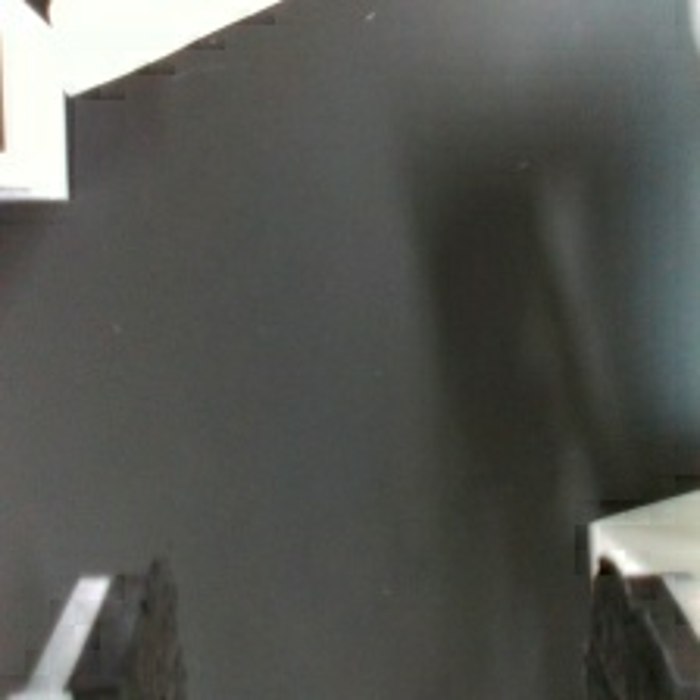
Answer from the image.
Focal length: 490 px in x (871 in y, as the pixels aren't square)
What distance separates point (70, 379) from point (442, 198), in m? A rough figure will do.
0.14m
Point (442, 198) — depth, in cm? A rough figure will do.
19cm
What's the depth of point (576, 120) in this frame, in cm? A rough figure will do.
19cm
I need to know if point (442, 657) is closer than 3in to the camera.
no
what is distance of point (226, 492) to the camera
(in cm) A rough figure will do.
18cm
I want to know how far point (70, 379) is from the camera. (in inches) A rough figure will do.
7in
